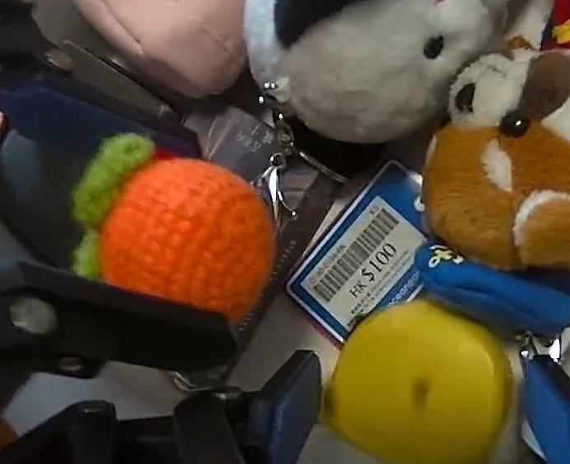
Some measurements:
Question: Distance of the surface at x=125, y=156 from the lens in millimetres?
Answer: 148

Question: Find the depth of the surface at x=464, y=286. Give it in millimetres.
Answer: 158

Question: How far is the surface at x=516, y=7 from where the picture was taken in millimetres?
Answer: 189

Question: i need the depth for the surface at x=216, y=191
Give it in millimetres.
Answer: 142

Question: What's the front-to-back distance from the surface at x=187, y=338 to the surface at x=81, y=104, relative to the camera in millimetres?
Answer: 34

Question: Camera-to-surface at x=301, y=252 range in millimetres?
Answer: 204

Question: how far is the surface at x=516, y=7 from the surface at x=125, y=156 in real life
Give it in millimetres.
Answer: 136

